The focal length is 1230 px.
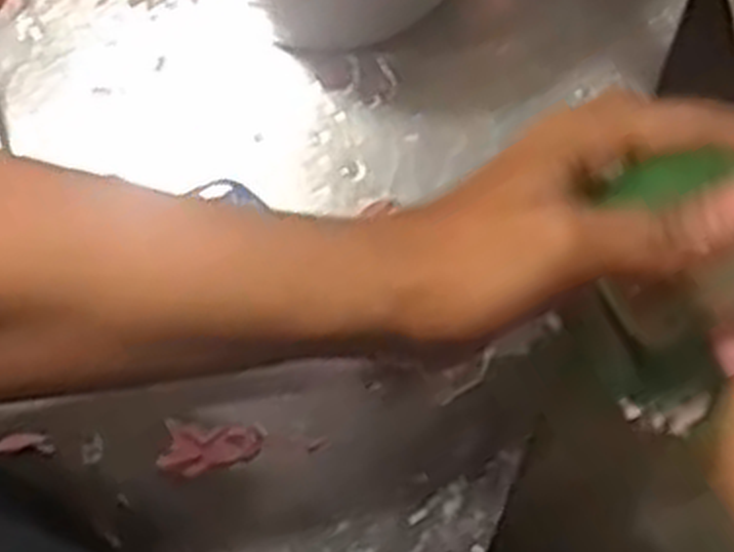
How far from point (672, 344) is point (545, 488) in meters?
0.36

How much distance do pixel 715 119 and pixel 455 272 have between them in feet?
0.35

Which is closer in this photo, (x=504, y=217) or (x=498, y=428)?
(x=504, y=217)

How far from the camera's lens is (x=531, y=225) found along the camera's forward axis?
1.277ft

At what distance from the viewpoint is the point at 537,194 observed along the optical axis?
0.40m

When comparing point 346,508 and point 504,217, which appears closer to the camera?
point 504,217

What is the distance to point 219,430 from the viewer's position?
1.846ft

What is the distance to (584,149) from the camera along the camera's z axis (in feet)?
1.36

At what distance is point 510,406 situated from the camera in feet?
1.82

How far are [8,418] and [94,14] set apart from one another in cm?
19.3

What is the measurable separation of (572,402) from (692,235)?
46.4 centimetres

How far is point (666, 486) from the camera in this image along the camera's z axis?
81.0 cm

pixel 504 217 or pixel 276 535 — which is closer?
pixel 504 217

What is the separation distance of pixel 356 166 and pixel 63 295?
0.23 m

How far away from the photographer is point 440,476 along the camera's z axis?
1.822 ft

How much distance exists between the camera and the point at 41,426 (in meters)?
0.56

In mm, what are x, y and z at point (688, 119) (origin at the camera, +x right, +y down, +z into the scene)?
(111, -54, 419)

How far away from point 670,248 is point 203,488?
0.873 ft

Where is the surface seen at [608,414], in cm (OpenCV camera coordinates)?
(15.9, 9.0, 82.4)

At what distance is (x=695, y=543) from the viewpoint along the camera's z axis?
0.80 metres

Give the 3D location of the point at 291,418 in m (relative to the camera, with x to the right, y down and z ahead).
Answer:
(-0.033, 0.063, 0.562)
